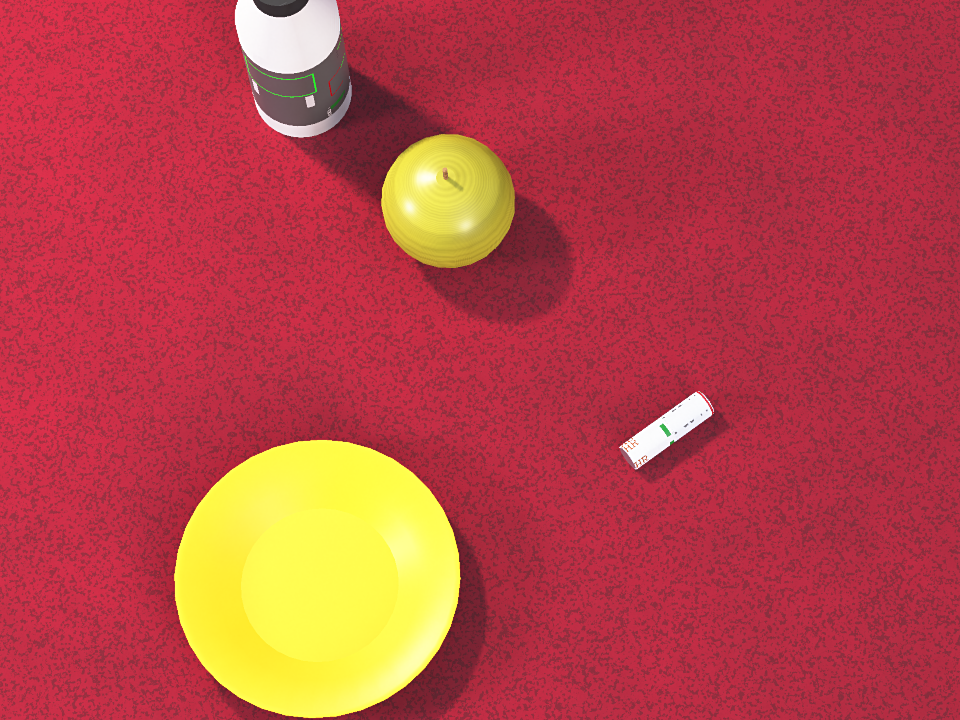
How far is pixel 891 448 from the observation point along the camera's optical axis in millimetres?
1458

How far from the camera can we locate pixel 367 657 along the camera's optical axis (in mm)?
1423

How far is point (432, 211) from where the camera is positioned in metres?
1.443

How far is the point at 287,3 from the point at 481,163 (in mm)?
132

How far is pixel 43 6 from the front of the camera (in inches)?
61.11

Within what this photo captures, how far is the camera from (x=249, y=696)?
4.613 feet

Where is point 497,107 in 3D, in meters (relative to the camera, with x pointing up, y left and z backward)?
(0.134, -0.009, -1.525)

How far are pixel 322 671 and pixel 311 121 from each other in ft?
0.956

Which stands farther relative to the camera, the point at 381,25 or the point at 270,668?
the point at 381,25

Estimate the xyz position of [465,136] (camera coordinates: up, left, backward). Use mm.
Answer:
(118, 8, -1520)

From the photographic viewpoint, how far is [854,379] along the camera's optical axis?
4.823 feet

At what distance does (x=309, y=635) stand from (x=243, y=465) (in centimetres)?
9.2

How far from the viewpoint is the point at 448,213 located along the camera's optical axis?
1443 millimetres

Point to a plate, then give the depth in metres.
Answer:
(317,578), 1.440 metres

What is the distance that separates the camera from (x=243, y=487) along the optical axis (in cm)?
144.5

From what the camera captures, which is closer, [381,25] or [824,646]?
[824,646]
